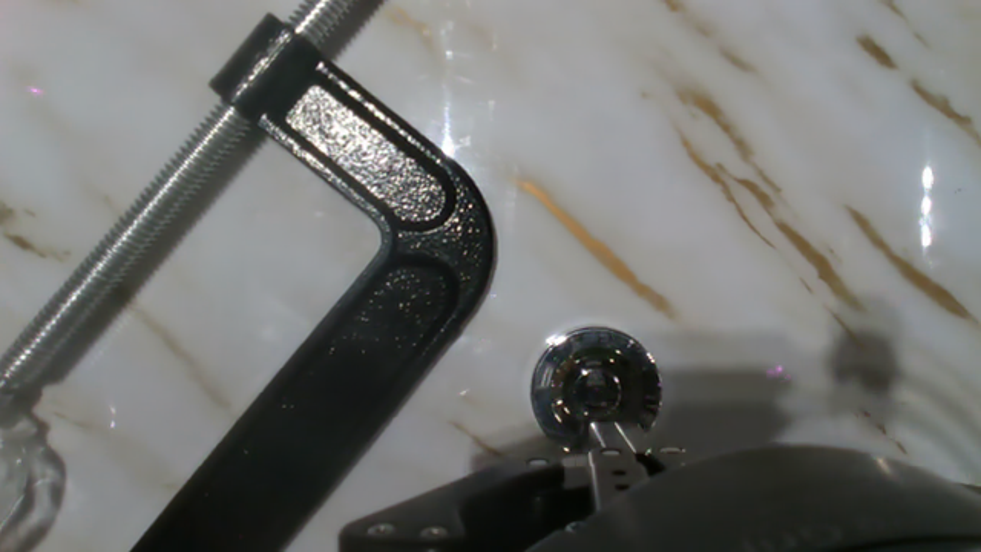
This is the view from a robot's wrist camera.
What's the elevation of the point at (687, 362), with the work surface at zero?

It's 0.0 centimetres up.

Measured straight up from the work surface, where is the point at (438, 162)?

It's 1.5 centimetres up.

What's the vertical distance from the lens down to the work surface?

The camera is at 29.3 centimetres.

